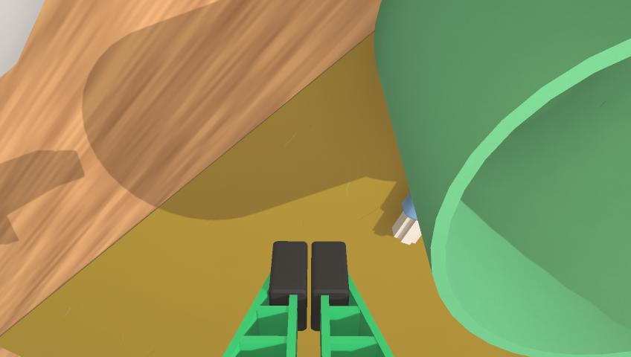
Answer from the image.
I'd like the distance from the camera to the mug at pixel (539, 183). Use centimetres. around 17.6 centimetres
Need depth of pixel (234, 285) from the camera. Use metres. around 0.267 metres
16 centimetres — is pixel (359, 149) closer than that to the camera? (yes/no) no
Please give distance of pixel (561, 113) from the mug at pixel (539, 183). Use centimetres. around 3.7 centimetres
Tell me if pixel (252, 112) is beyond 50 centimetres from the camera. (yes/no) no
